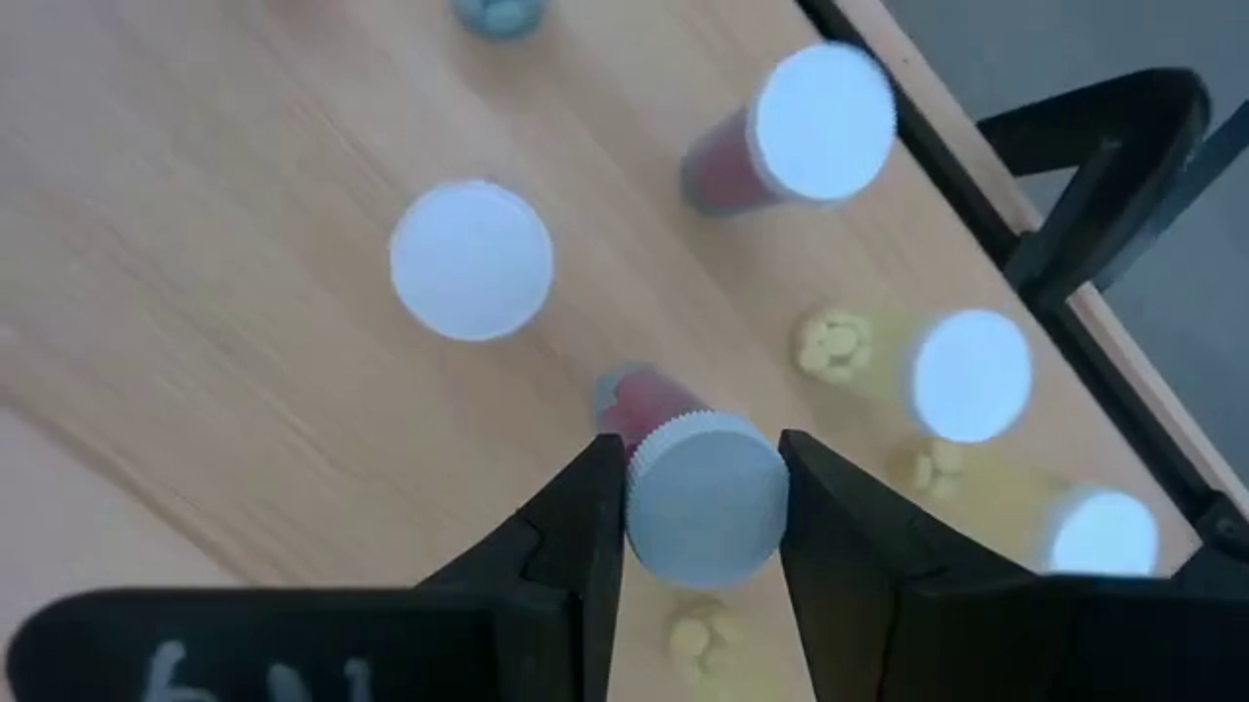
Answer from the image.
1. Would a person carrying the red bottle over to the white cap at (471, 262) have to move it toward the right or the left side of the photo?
left
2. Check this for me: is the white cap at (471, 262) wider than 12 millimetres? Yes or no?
Yes
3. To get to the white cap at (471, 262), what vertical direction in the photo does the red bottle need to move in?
down
